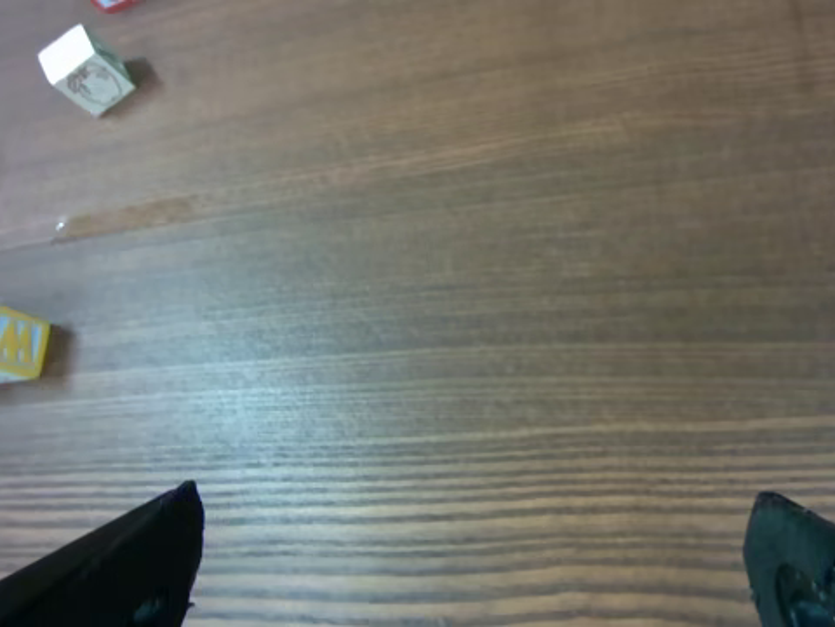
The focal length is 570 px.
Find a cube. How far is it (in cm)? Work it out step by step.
Pixel: (84, 68)
Edges: (64, 93), (109, 49)
Span in pixels = sqrt((109 - 64)**2 + (93 - 49)**2) = 63 px
Actual span ~ 3.5 cm
Distance = focal length * actual span / span in pixels = 570 * 3.5 / 63 = 31.7 cm
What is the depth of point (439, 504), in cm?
20.7
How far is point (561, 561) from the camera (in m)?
0.191
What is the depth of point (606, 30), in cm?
25.9
